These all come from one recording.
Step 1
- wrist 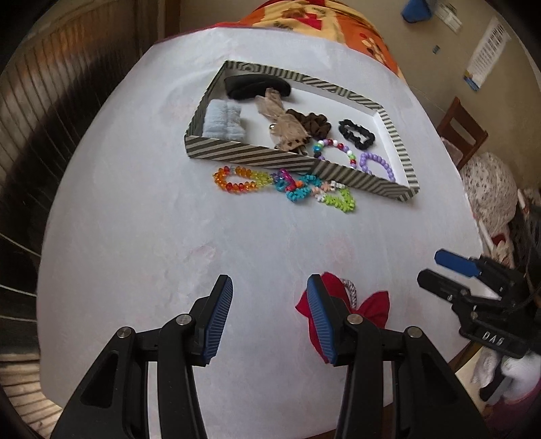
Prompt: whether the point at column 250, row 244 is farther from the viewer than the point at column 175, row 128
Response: no

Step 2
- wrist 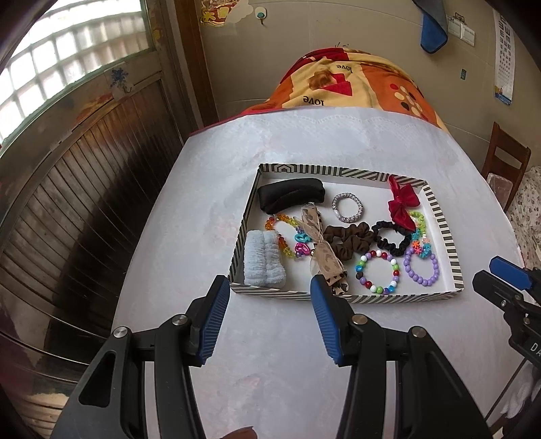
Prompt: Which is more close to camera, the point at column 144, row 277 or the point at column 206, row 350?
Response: the point at column 206, row 350

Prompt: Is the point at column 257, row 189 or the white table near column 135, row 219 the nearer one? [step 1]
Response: Should be the white table near column 135, row 219.

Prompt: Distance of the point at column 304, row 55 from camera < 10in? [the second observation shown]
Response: no

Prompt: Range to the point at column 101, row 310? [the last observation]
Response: Depth: 12.0in.

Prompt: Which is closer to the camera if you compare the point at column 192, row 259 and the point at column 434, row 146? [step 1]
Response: Should be the point at column 192, row 259.

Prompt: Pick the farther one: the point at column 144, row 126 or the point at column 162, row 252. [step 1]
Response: I think the point at column 144, row 126.

